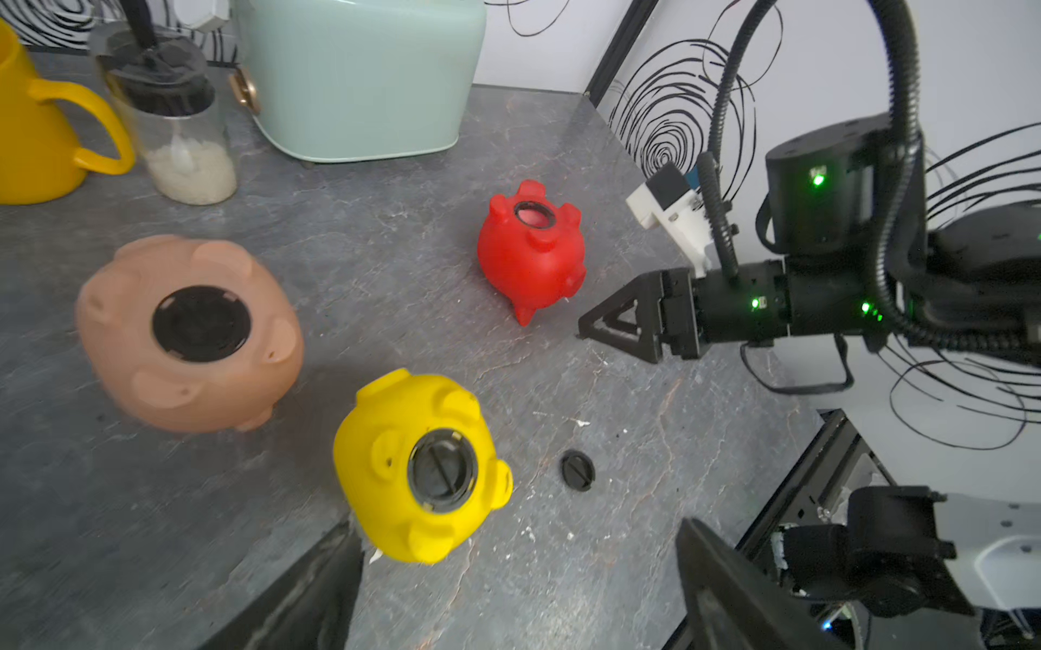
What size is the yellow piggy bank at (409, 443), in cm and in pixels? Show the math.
True size ~ 11.0 cm
Opposite edges: (377, 379), (459, 544)
Size in pixels = sqrt((459 - 377)**2 + (544 - 379)**2) = 184 px
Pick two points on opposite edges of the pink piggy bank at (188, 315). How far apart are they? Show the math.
True size ~ 10.8 cm
Opposite edges: (185, 239), (193, 431)
Size in pixels = sqrt((193 - 185)**2 + (431 - 239)**2) = 192 px
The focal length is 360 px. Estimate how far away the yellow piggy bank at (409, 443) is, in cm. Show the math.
Distance = focal length * true size / size in pixels = 360 * 11.0 / 184 = 21.5 cm
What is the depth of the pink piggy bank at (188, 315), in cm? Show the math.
Distance = focal length * true size / size in pixels = 360 * 10.8 / 192 = 20.3 cm
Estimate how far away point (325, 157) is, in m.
0.385
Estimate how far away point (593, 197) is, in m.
0.592
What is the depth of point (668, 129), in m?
0.699
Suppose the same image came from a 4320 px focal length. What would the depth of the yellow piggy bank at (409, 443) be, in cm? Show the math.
Distance = focal length * true size / size in pixels = 4320 * 11.0 / 184 = 258.3 cm
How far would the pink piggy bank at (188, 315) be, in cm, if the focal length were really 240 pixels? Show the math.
Distance = focal length * true size / size in pixels = 240 * 10.8 / 192 = 13.5 cm
